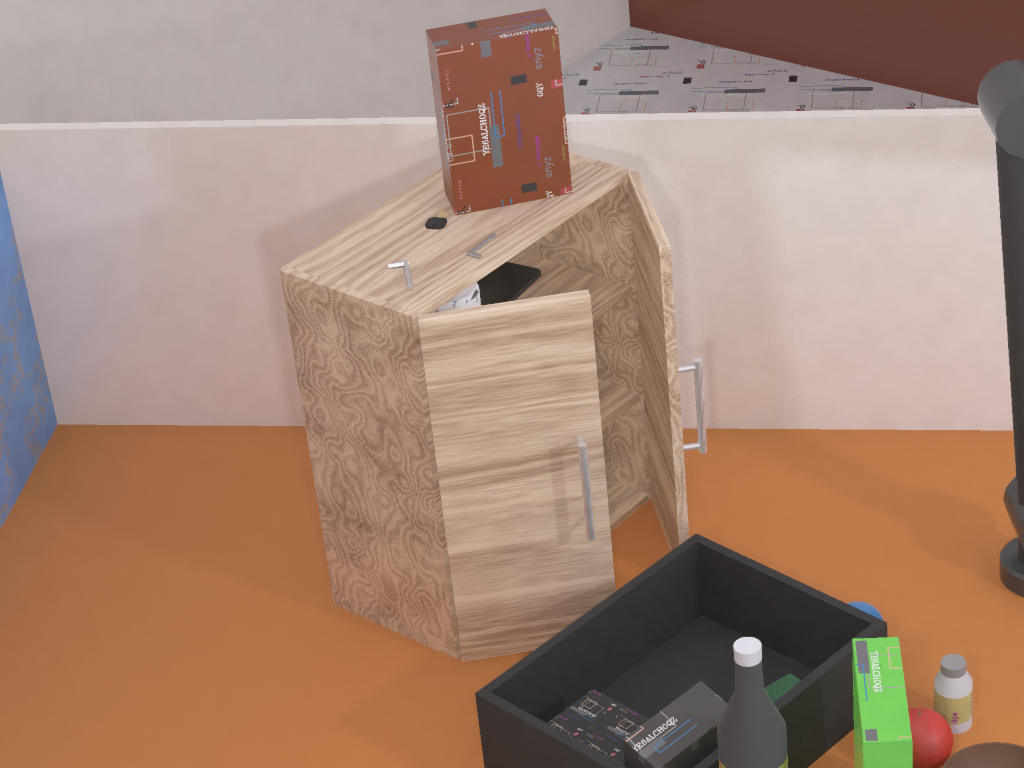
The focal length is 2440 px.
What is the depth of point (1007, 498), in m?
3.13
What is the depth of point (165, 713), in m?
3.09
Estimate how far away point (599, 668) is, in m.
3.02
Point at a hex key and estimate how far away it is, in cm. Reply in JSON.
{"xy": [406, 272], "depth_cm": 293.3}
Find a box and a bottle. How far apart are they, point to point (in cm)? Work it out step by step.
Box: pixel (500, 111), depth: about 299.7 cm
Bottle: pixel (954, 693), depth: about 288.6 cm
Offset in the image plane: about 88.2 cm
Depth offset = 299.7 - 288.6 = 11.1 cm
Total distance = sqrt(offset in the image plane^2 + depth offset^2) = sqrt(88.2^2 + 11.1^2) = 88.9 cm
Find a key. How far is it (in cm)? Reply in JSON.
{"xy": [436, 221], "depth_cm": 304.2}
